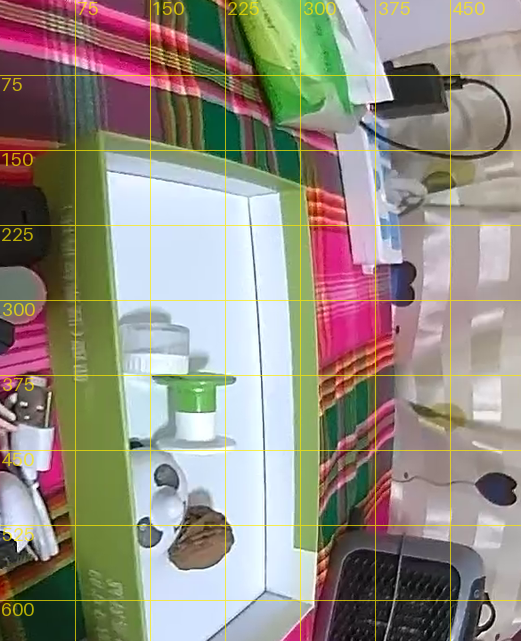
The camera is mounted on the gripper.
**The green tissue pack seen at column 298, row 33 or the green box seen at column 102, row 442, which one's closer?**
The green box.

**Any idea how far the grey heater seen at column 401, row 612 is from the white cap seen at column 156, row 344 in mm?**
311 millimeters.

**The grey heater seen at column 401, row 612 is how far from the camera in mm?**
370 millimeters.

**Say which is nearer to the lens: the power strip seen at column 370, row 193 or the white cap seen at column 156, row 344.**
The white cap.

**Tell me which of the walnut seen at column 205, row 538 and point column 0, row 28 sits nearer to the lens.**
Point column 0, row 28.

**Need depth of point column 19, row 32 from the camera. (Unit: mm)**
172 millimeters.

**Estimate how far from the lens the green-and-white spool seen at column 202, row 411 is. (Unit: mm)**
217 millimeters.

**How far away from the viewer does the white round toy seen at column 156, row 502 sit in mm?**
194 millimeters.

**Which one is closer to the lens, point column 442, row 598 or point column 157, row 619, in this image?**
Point column 157, row 619.

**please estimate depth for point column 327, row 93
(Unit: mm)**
320 millimeters.

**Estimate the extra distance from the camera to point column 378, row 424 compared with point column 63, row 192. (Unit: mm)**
356 millimeters.

